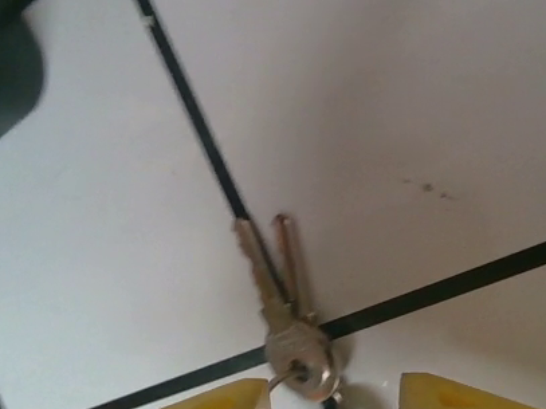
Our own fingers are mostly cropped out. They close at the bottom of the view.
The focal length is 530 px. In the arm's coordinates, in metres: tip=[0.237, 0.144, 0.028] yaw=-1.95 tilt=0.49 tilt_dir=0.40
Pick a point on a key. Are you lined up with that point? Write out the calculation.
Key: pixel (298, 354)
Spot straight below the gripper: (365, 362)
Offset right in the picture: about -0.013 m
Offset up in the picture: about 0.001 m
Picture right, in the arm's axes = (cos(yaw), sin(yaw)) = (cos(-1.95), sin(-1.95)) = (-0.370, -0.929)
Picture up, in the arm's axes = (-sin(yaw), cos(yaw)) = (0.929, -0.370)
Move = offset right * picture right + offset up * picture up = -0.013 * (-0.370, -0.929) + 0.001 * (0.929, -0.370) = (0.006, 0.012) m
New position = tip + move = (0.237, 0.144) + (0.006, 0.012) = (0.243, 0.156) m
Length of the move = sqrt(0.006^2 + 0.012^2) = 0.013 m
Lined up (within 0.02 m)? 0.013 < 0.02, so yes
